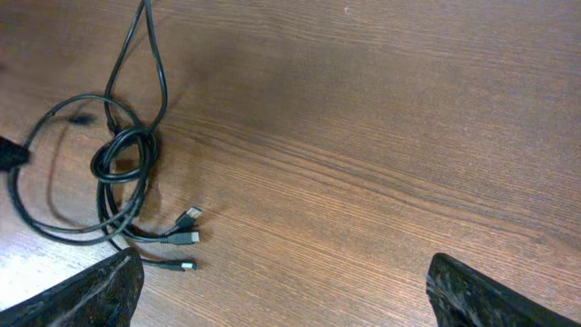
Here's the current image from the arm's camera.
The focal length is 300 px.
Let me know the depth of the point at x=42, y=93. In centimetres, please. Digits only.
44.5
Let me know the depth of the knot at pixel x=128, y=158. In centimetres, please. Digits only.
37.7
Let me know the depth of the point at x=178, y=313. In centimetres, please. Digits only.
31.0
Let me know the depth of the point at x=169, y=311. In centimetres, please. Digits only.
31.2
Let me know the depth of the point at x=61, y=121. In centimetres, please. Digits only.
42.1
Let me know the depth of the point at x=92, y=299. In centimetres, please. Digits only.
7.0
